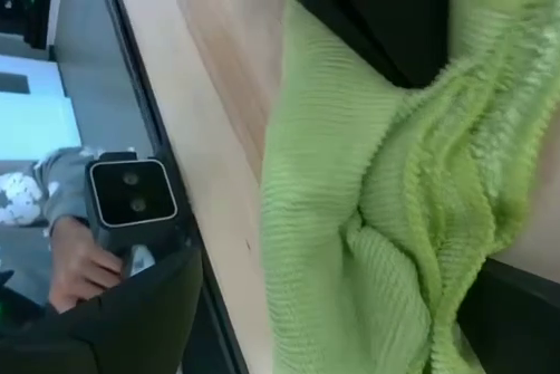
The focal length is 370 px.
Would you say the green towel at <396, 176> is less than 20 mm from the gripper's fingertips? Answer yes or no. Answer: no
